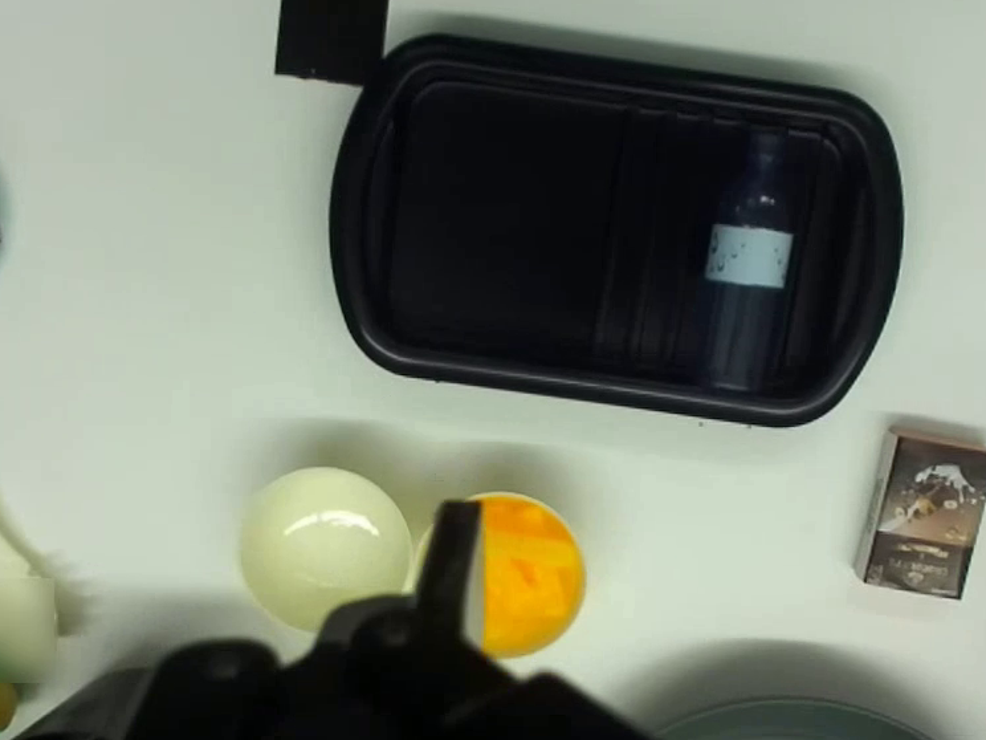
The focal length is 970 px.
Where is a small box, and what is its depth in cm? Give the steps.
Pixel: (928, 515)
Edges: (908, 592), (943, 438)
Apparent span = sqrt((943 - 908)^2 + (592 - 438)^2) = 158 px
Actual span ≈ 7.8 cm
Distance = focal length * actual span / apparent span = 970 * 7.8 / 158 = 47.9 cm
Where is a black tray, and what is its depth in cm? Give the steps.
Pixel: (497, 228)
Edges: (331, 191), (897, 272)
Apparent span = sqrt((897 - 331)^2 + (272 - 191)^2) = 572 px
Actual span ≈ 26.0 cm
Distance = focal length * actual span / apparent span = 970 * 26.0 / 572 = 44.1 cm
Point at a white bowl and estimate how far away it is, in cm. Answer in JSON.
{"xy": [530, 572], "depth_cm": 46.9}
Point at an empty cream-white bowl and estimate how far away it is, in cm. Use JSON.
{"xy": [325, 545], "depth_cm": 48.4}
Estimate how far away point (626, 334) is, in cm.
47.2
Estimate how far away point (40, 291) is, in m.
0.485
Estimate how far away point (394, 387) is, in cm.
48.6
